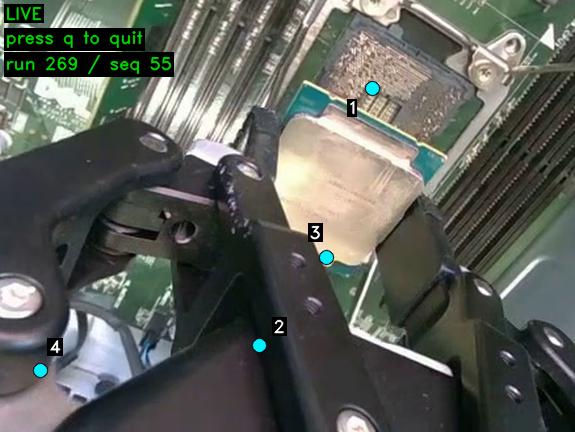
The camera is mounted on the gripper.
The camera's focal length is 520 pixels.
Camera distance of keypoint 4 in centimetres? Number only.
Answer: 6.2
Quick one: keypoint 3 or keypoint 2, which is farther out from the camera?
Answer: keypoint 3
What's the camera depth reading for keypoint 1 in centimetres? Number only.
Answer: 18.4
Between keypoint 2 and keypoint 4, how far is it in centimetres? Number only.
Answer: 2.8
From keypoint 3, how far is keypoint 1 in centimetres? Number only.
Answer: 6.6
